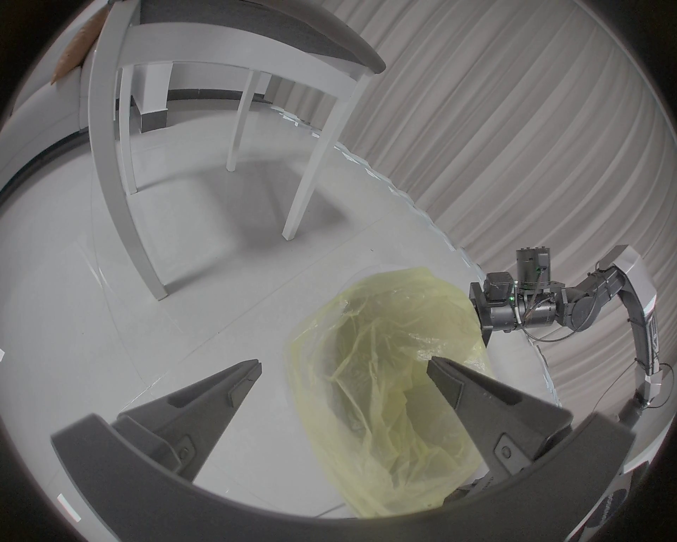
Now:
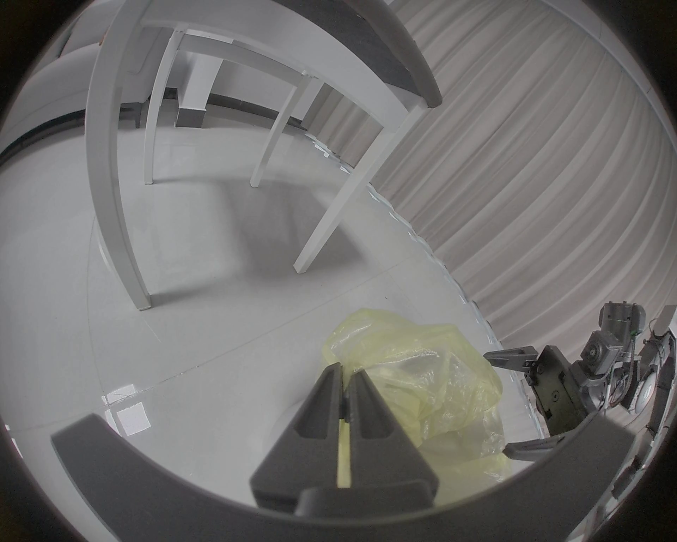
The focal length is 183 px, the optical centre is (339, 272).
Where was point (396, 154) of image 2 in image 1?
[366, 112]
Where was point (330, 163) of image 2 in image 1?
[302, 131]
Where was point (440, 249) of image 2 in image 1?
[421, 199]
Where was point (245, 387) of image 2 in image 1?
[261, 341]
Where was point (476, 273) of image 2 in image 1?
[460, 219]
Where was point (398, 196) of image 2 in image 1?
[373, 153]
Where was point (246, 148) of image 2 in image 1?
[214, 136]
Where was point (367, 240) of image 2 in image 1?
[348, 200]
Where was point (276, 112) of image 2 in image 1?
[238, 93]
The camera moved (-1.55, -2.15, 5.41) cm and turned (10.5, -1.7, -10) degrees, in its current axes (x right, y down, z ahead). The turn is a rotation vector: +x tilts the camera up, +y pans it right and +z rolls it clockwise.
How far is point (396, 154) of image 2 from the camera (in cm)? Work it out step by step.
Same point in image 1: (366, 112)
Lens distortion: too large to triangulate
Depth by eye: about 118.7 cm
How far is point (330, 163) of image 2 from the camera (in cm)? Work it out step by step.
Same point in image 1: (302, 131)
Lens distortion: too large to triangulate
Depth by eye: about 129.9 cm
